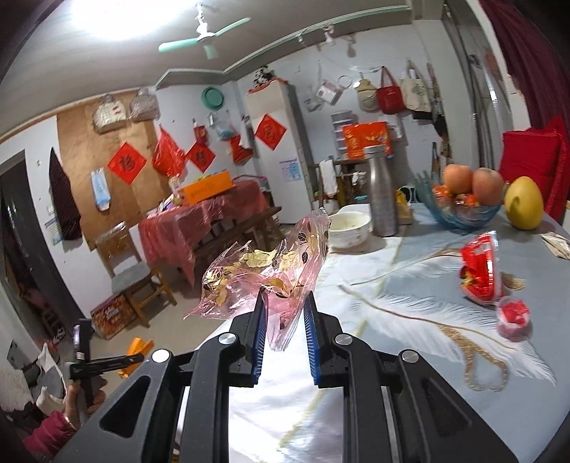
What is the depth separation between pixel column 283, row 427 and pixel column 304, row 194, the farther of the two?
2.3 meters
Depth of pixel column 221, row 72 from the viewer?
2.1 meters
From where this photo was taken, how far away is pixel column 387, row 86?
1.7 meters
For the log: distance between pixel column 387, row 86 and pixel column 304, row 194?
1.6 meters
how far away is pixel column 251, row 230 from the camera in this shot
2.3 meters
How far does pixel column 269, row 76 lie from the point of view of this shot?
2.0 meters
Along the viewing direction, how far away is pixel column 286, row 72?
2.1 meters
